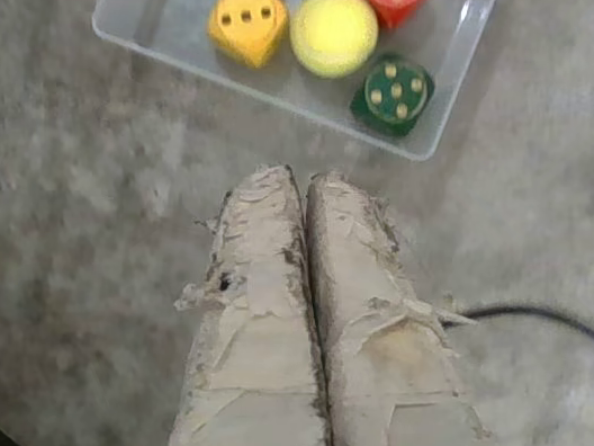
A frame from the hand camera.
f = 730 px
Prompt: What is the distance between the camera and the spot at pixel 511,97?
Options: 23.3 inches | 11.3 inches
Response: 23.3 inches

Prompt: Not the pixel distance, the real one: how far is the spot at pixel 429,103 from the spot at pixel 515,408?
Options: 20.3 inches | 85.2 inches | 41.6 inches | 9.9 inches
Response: 9.9 inches

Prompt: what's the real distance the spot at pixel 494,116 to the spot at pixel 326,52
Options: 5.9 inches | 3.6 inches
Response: 5.9 inches

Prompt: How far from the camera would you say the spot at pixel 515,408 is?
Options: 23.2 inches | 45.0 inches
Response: 23.2 inches

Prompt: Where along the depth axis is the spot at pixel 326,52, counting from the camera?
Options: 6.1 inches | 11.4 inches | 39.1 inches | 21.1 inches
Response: 21.1 inches

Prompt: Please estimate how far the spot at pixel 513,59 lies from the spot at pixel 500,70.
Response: 0.5 inches

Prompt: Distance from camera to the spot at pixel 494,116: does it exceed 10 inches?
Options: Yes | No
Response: Yes

